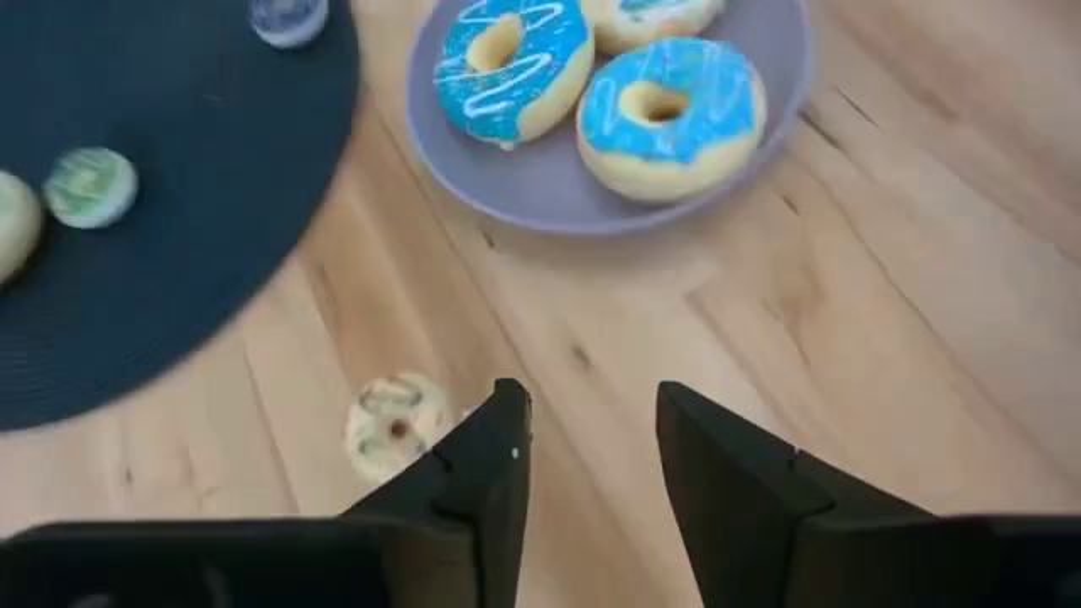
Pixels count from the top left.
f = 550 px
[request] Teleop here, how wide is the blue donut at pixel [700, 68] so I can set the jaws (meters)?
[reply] Somewhere near 0.075 m.
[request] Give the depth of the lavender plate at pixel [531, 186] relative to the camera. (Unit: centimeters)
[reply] Estimated at 26.9 cm.
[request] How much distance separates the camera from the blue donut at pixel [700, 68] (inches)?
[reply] Maybe 9.3 in.
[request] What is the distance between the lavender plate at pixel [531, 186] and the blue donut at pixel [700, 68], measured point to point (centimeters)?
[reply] I'd say 9.2 cm.
